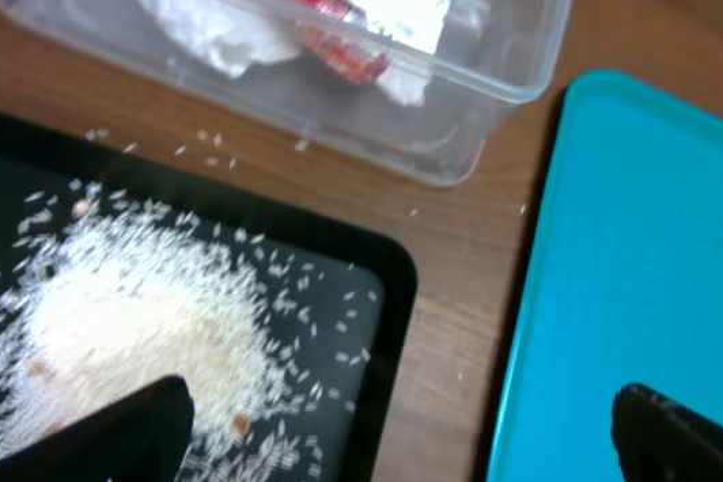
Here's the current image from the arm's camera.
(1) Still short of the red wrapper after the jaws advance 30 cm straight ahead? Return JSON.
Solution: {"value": false}
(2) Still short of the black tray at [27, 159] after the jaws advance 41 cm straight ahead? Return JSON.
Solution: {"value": false}
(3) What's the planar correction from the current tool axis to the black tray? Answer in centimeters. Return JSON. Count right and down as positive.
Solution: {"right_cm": -21.2, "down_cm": -0.7}
